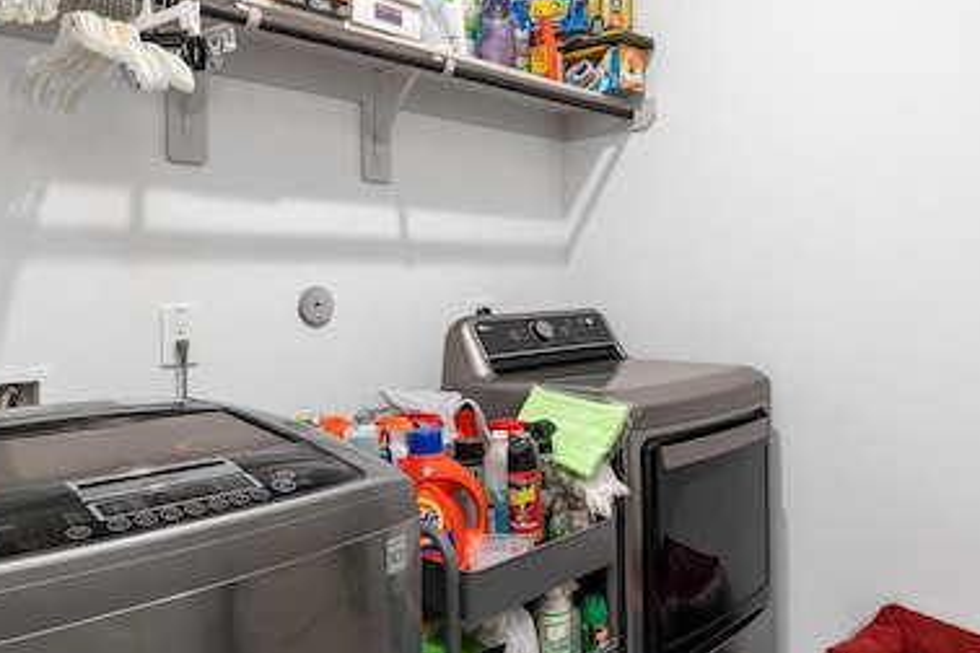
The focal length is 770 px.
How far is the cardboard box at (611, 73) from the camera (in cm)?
218.5
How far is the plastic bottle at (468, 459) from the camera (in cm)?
137.1
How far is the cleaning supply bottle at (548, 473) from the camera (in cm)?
144.2
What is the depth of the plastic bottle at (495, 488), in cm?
135.3
